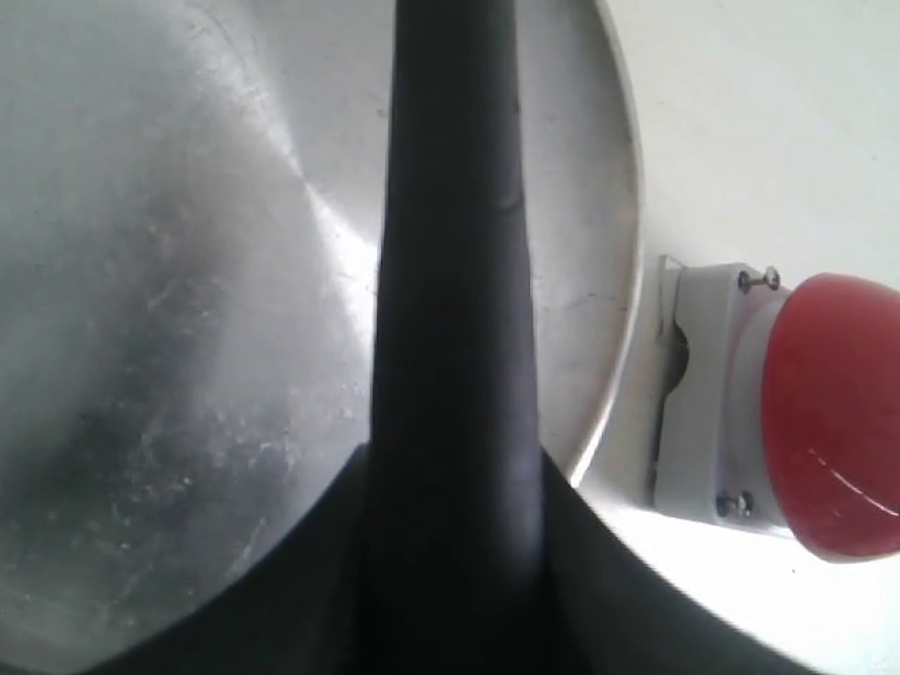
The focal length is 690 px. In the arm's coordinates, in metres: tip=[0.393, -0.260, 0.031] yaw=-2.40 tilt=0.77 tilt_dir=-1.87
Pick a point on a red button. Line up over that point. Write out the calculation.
Red button: at (833, 359)
Going straight down, the gripper lands at: (330, 450)
Offset right in the image ≈ 0.133 m
Offset up in the image ≈ 0.018 m
Image right, in the arm's axes = (cos(yaw), sin(yaw)) = (cos(-2.40), sin(-2.40)) = (-0.737, -0.675)
Image up, in the arm's axes = (-sin(yaw), cos(yaw)) = (0.675, -0.737)
Move = offset right × image right + offset up × image up = 0.133 × (-0.737, -0.675) + 0.018 × (0.675, -0.737) = (-0.086, -0.103) m
New position = tip + move = (0.393, -0.260) + (-0.086, -0.103) = (0.307, -0.363) m
Distance to move = √((-0.086)² + (-0.103)²) = 0.134 m
Lined up already (within 0.02 m)? 0.134 ≥ 0.02, so no
